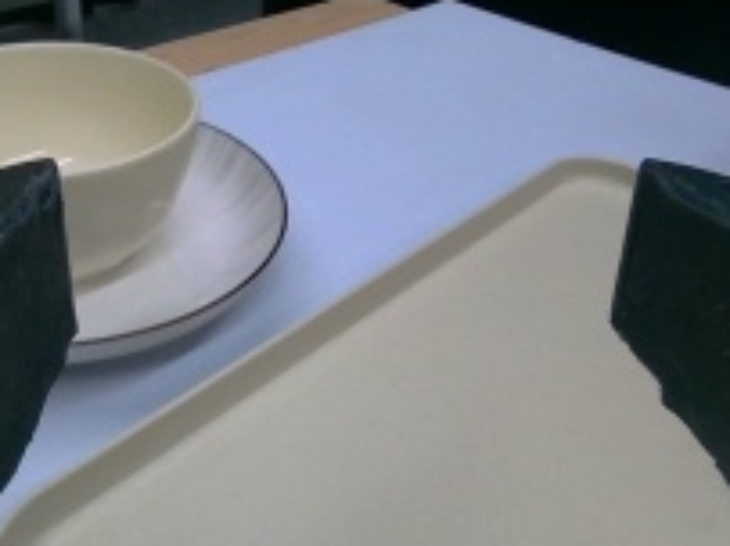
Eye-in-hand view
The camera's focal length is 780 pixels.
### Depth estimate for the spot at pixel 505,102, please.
20.8 in

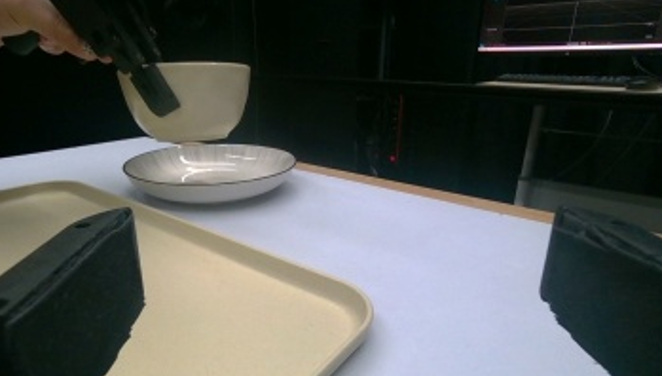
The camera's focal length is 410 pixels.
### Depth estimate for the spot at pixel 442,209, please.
16.2 in

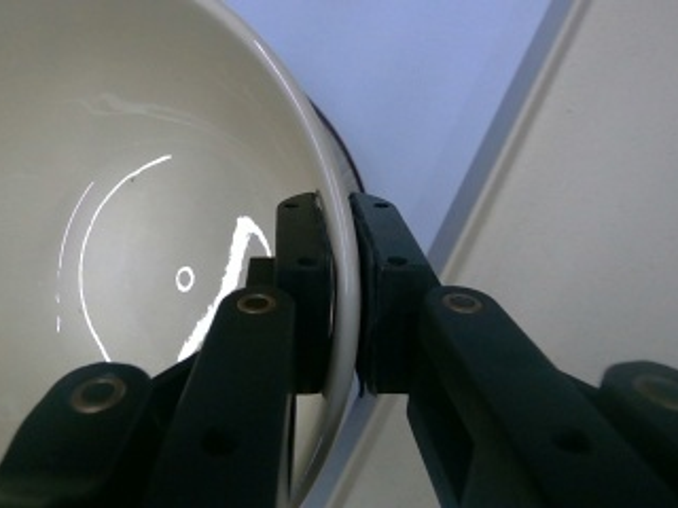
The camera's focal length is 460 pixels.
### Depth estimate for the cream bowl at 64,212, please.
6.6 in

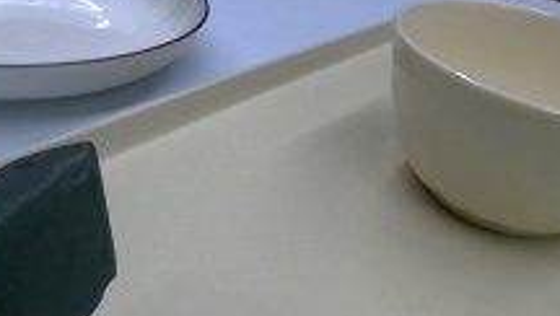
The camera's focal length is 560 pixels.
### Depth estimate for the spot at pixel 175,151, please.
9.2 in

